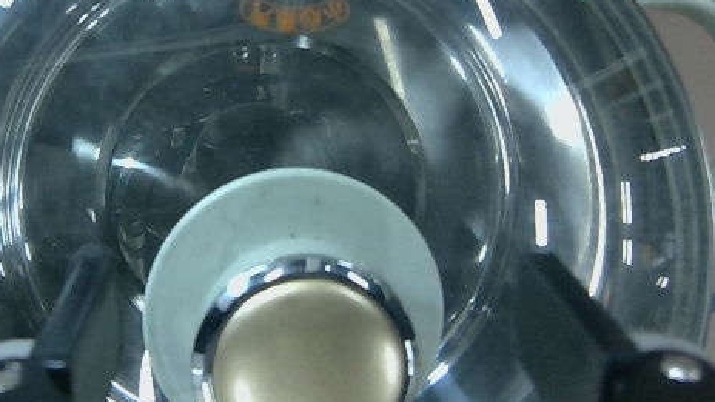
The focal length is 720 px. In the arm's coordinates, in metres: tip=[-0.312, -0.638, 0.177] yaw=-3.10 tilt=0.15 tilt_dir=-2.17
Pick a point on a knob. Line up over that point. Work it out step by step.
Knob: at (315, 362)
Spot straight below the gripper: (315, 284)
Offset right in the picture ≈ -0.003 m
Offset up in the picture ≈ -0.008 m
Picture right, in the arm's axes = (cos(yaw), sin(yaw)) = (cos(-3.10), sin(-3.10)) = (-0.999, -0.042)
Picture up, in the arm's axes = (-sin(yaw), cos(yaw)) = (0.042, -0.999)
Move = offset right * picture right + offset up * picture up = -0.003 * (-0.999, -0.042) + (-0.008) * (0.042, -0.999) = (0.003, 0.008) m
Goal = tip + move = (-0.312, -0.638) + (0.003, 0.008) = (-0.309, -0.630) m
Length of the move = sqrt(0.003^2 + 0.008^2) = 0.009 m
Lined up to begin with (within 0.02 m)? 0.009 < 0.02, so yes
